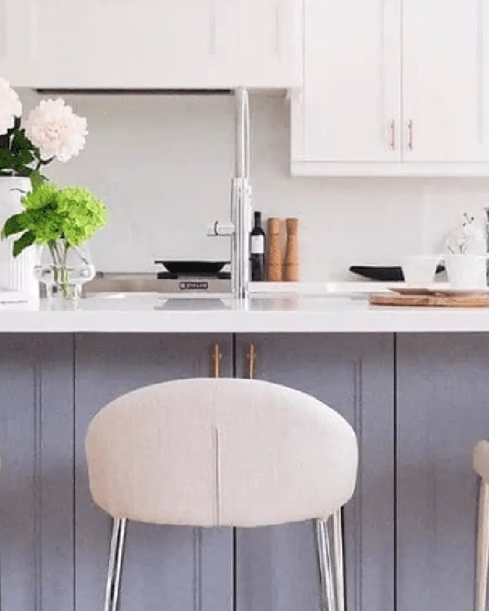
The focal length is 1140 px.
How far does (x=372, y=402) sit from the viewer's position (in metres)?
2.31

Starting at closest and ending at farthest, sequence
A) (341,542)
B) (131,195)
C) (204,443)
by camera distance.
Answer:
(204,443)
(341,542)
(131,195)

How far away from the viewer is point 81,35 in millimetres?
3910

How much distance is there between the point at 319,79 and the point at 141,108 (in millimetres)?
739

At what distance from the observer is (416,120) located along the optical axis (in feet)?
13.4

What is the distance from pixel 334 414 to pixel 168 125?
2.79m

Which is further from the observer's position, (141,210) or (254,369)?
(141,210)

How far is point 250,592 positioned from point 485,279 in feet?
2.77

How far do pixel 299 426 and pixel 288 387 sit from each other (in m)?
0.53

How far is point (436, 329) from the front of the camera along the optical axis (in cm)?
199

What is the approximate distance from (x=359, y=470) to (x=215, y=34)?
2072 millimetres

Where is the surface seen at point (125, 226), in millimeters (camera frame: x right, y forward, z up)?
(-464, 4410, 308)

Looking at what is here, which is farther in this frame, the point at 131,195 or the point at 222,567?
the point at 131,195

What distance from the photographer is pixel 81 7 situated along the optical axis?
3.91 m

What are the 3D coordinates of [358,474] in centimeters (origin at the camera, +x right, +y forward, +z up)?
(23, 231, -34)

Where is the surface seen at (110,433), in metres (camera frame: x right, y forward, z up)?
(-0.21, 1.77, -0.20)

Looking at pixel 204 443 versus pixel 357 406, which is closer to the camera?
pixel 204 443

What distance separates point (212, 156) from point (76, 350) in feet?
7.29

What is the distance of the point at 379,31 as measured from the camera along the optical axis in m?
4.07

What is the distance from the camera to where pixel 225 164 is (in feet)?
14.4

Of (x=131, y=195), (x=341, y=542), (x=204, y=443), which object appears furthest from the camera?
(x=131, y=195)

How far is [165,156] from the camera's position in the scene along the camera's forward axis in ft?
14.4

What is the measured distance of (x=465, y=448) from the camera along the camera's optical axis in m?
2.31
